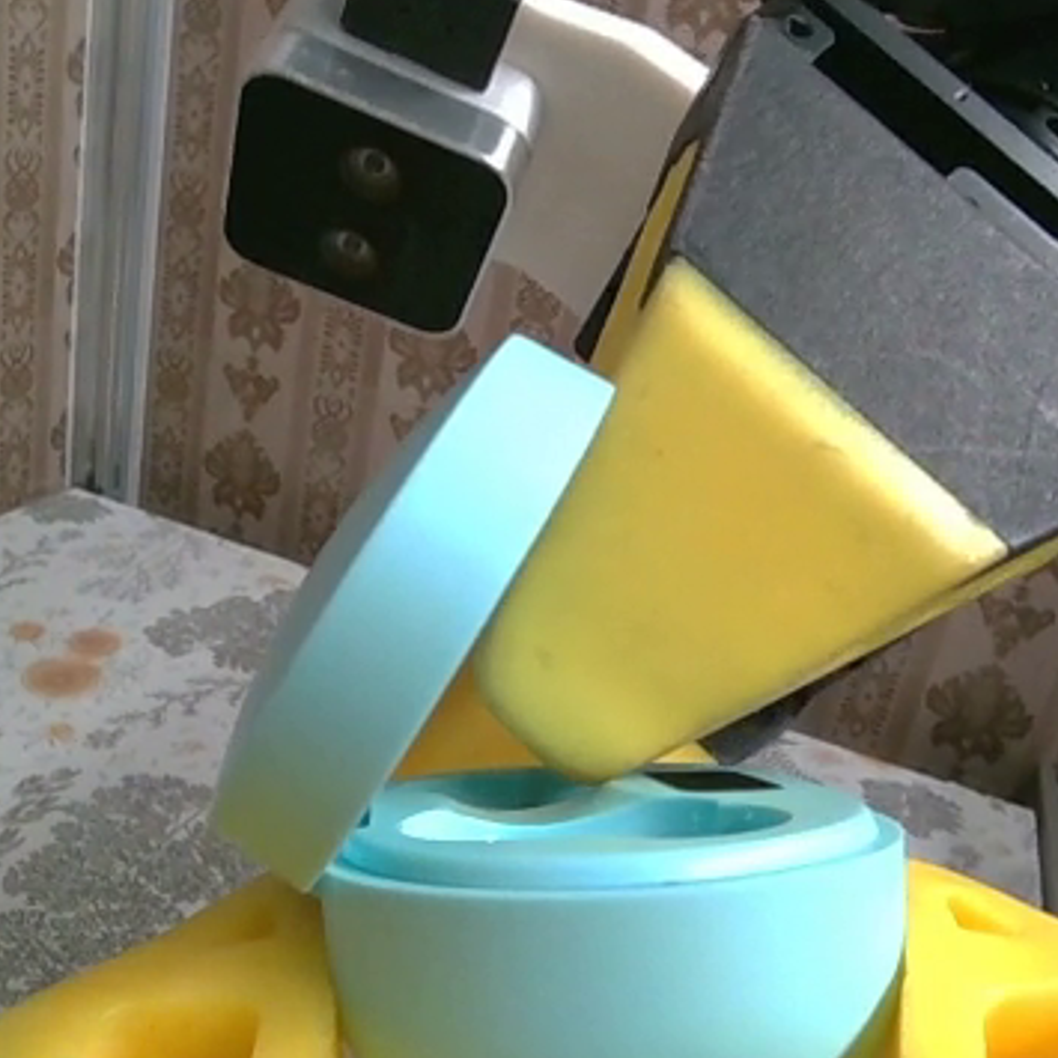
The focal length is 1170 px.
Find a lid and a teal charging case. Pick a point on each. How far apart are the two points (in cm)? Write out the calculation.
Lid: at (400, 594), depth ≈ 6.8 cm
Teal charging case: at (624, 970), depth ≈ 6.2 cm
Difference in the image plane ≈ 2.4 cm
Depth difference = 6.8 − 6.2 = 0.6 cm
Straight-line distance = √(difference in the image plane² + depth difference²) = √(2.4² + 0.6²) = 2.5 cm
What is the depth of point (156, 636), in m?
0.693
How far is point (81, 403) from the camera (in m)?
0.889
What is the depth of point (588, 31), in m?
0.167
